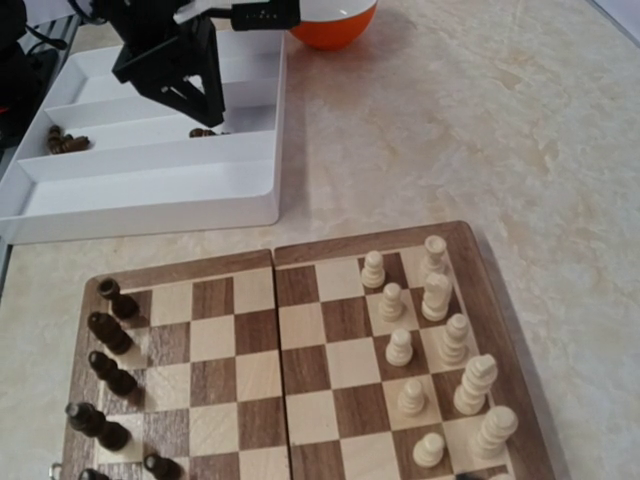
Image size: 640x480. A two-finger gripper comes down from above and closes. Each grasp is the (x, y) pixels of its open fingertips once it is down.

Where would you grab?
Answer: [[440, 438], [540, 436]]

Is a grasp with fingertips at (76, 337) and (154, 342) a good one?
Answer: Yes

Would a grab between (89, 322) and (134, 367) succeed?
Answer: No

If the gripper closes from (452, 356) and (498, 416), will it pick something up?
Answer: Yes

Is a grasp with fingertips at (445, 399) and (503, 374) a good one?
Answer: Yes

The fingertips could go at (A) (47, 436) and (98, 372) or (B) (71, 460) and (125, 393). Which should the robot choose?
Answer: B

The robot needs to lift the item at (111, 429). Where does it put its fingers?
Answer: [[81, 456], [119, 401]]

